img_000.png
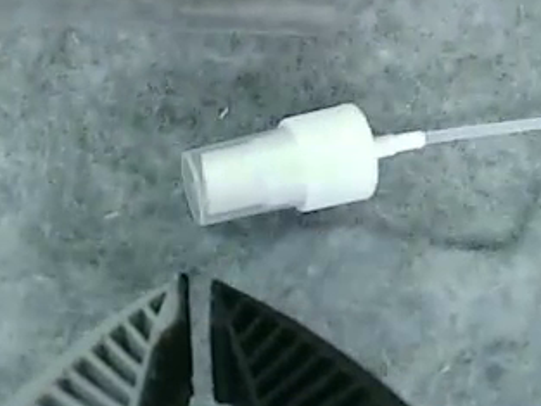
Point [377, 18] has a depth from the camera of 184 mm.
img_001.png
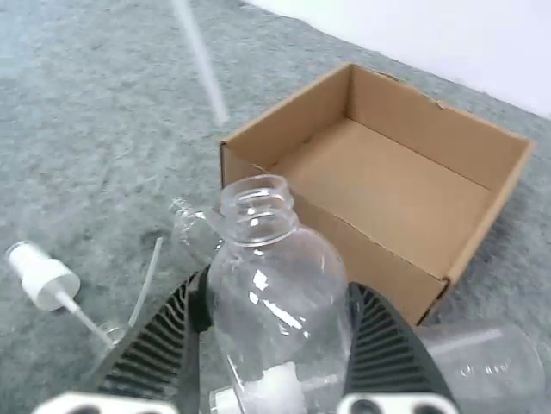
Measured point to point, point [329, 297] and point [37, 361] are 194 mm apart.
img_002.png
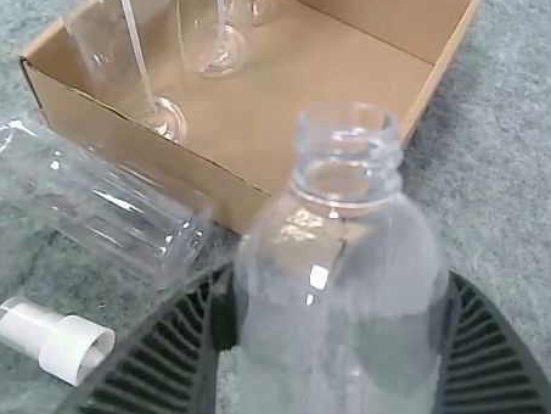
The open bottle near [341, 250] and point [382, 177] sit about 18 mm from each other.
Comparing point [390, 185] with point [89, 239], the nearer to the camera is point [390, 185].
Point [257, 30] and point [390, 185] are 232 mm apart.
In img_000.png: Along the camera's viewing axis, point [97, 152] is 166 mm out.
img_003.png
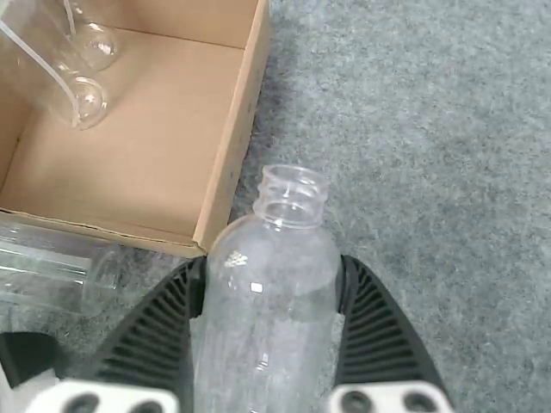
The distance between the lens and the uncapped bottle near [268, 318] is 128 mm.
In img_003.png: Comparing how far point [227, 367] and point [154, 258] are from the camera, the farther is point [154, 258].
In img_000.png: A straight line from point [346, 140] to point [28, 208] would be 67 mm long.
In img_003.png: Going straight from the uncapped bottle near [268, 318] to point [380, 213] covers 145 mm.
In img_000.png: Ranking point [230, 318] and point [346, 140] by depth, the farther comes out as point [346, 140].
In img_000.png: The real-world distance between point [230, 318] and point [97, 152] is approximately 56 mm.
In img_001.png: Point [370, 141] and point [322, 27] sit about 270 mm from each other.
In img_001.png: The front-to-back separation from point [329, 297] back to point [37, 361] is 101 mm.
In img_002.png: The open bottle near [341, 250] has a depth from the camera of 112 mm.
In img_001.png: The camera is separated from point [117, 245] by 280 mm.
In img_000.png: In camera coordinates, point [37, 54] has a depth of 166 mm.
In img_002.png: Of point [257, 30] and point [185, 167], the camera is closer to point [185, 167].
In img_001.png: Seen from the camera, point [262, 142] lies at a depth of 330 mm.
